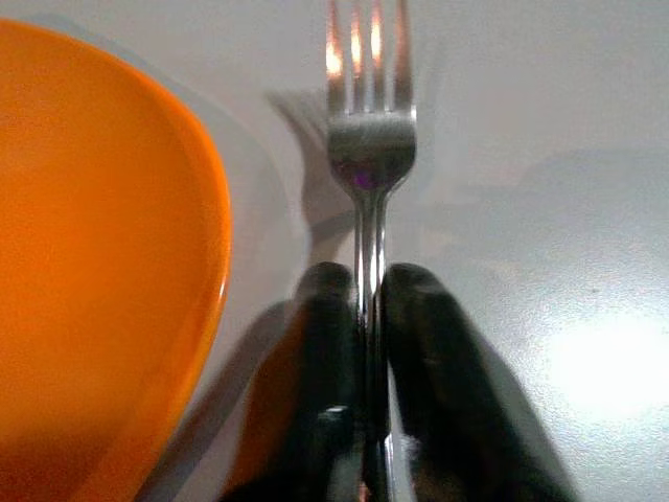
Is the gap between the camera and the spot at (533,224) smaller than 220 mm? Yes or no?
Yes
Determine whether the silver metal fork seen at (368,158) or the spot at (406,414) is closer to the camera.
The nearer one is the spot at (406,414).
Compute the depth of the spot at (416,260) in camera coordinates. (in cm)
I'd say 12 cm.
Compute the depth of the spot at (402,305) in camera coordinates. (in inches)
3 in or so.
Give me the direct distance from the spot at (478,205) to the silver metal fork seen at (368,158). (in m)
Roughly 0.03 m in a straight line.
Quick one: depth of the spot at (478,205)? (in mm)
Its depth is about 121 mm.
